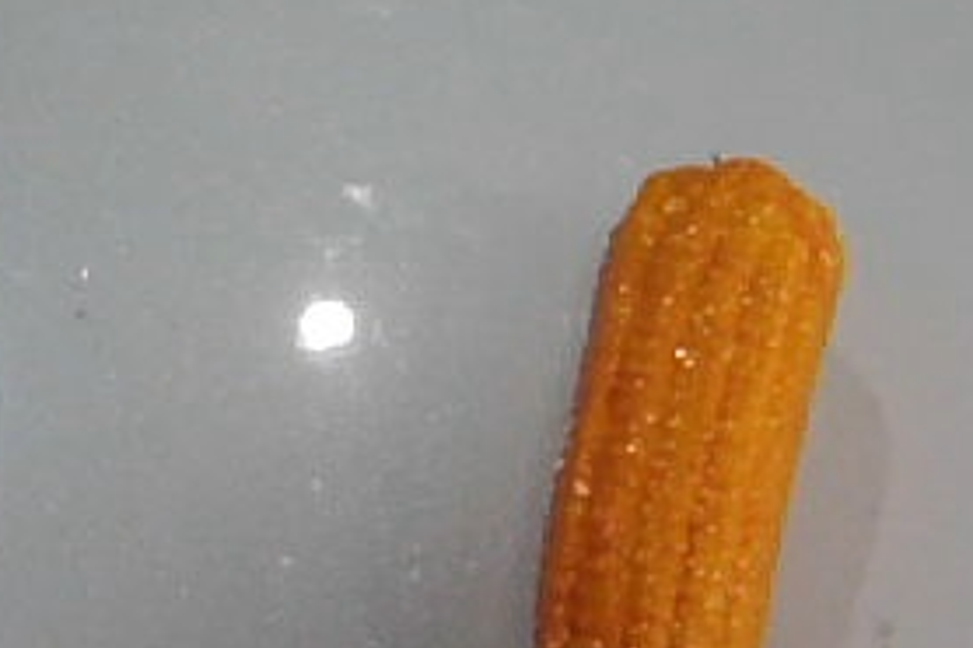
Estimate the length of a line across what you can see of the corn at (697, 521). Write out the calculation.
Real span ≈ 3.9 cm
Edges: (558, 491), (777, 539)
Apparent span = √((777 - 558)² + (539 - 491)²) = 224 px
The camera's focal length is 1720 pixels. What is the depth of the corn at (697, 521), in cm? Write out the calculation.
Distance from the camera = focal length · real span / apparent span = 1720 · 3.9 / 224 = 29.9 cm
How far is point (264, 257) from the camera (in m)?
0.373
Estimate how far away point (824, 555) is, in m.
0.334
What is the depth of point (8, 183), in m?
0.384
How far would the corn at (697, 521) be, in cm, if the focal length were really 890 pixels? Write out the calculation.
Distance from the camera = focal length · real span / apparent span = 890 · 3.9 / 224 = 15.5 cm
